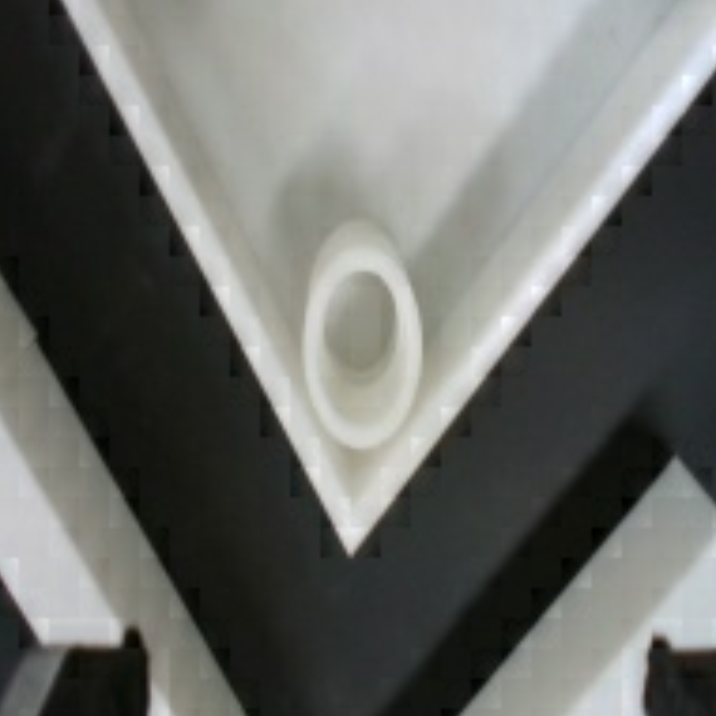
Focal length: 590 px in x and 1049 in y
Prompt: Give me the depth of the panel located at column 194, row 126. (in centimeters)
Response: 17.8 centimeters

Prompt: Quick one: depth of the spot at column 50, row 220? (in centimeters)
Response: 18.2 centimeters

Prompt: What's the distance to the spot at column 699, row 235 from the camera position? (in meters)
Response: 0.192 meters

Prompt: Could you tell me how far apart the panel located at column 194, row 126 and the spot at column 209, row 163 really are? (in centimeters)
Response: 0.7 centimeters

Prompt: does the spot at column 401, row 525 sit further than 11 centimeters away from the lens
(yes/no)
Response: yes

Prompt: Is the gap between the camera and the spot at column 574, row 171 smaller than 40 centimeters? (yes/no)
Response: yes

